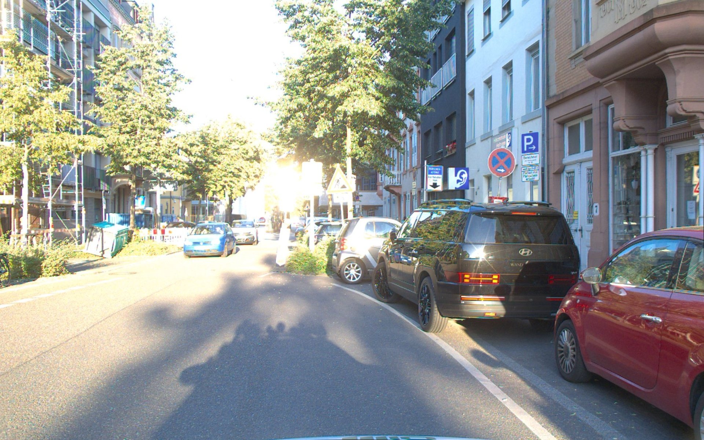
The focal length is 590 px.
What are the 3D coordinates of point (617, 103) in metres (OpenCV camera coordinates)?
(4.88, -2.02, 11.13)

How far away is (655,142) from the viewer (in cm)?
1095

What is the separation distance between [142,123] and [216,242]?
7.72 m

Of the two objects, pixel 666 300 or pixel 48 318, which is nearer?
pixel 666 300

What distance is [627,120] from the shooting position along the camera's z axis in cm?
1094

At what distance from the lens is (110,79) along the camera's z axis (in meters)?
27.1

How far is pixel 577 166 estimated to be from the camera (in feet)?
49.9

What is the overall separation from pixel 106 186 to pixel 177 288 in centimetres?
2823

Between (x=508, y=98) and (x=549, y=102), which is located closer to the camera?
(x=549, y=102)

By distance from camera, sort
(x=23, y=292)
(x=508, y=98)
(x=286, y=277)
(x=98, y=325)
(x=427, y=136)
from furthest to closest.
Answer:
1. (x=427, y=136)
2. (x=508, y=98)
3. (x=286, y=277)
4. (x=23, y=292)
5. (x=98, y=325)

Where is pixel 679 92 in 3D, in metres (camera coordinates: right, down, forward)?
(5.06, -1.85, 9.30)

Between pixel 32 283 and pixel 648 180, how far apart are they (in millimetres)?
14310

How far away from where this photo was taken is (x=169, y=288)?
12.9m

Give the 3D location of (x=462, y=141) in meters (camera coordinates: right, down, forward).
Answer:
(4.37, -2.96, 24.66)

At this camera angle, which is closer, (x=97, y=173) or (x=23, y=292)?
(x=23, y=292)

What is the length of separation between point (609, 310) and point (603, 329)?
0.65 ft

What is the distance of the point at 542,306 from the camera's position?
285 inches

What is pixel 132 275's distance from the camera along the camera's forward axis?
16.7m

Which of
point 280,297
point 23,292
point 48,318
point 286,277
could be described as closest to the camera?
point 48,318

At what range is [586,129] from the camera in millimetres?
14753

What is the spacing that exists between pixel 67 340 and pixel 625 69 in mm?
9705

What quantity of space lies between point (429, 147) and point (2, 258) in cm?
2220

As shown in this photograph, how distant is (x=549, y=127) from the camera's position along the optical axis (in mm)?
16256
